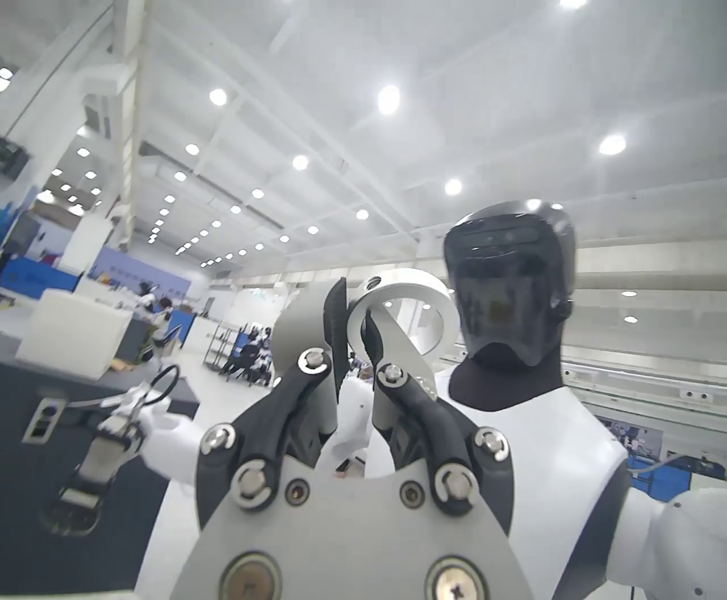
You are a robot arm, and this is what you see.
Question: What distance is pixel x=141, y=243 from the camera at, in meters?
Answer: Looks like 6.662m.

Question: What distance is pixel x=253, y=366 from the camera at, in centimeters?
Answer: 554.4cm from the camera.

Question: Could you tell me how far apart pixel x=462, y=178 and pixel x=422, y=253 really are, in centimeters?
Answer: My estimate is 225.2cm.

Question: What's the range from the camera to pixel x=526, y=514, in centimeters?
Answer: It's 23.0cm away.

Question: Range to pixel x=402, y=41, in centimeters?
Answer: 257.2cm.

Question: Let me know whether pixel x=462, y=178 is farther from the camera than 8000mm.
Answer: no

